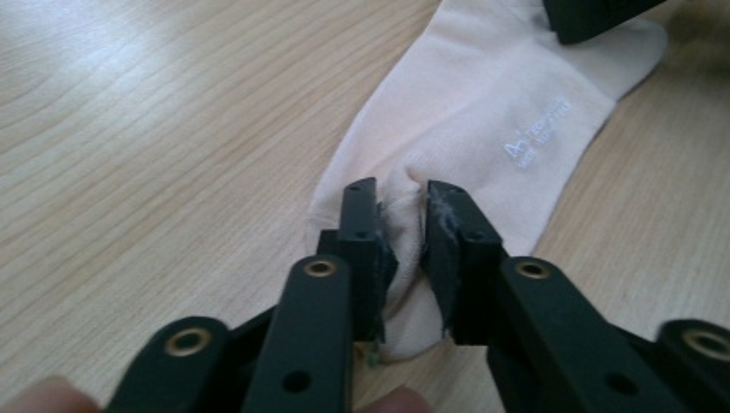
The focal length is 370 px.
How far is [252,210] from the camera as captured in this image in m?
0.11

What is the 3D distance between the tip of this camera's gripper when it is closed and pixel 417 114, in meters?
0.04

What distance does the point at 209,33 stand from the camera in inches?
5.83

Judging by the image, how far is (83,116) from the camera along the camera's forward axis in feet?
0.40

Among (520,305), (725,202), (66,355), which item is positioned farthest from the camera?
(725,202)

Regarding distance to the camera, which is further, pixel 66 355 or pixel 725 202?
pixel 725 202

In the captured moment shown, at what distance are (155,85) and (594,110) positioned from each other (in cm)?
16.4

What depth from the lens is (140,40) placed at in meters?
0.14

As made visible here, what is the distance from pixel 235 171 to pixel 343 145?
3.7 cm

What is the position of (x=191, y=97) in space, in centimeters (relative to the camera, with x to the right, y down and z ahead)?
(-6.1, -3.8, 13.1)

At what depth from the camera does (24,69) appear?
0.426 feet

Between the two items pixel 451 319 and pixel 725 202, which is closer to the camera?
pixel 451 319

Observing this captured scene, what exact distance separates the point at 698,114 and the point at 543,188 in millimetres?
102

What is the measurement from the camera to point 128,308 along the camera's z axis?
9.5 cm

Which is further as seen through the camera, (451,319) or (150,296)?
(150,296)

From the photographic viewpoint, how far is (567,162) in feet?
0.41

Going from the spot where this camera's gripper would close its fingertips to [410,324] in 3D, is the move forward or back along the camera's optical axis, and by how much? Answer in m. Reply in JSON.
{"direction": "back", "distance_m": 0.025}

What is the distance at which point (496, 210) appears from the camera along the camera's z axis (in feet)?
0.34

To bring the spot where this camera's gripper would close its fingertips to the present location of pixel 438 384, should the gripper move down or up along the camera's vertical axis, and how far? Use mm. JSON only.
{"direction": "down", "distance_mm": 39}

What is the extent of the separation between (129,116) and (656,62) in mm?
216

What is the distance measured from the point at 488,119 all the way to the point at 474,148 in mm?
16

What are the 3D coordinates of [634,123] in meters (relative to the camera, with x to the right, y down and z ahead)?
(0.110, -0.034, 0.150)

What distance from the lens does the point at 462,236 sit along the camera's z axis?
0.07 m

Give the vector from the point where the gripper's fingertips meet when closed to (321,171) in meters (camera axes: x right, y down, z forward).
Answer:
(-0.024, -0.018, 0.005)

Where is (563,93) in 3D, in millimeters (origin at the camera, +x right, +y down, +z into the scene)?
(75, -42, 139)

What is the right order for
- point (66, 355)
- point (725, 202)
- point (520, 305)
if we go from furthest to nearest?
point (725, 202) > point (66, 355) > point (520, 305)
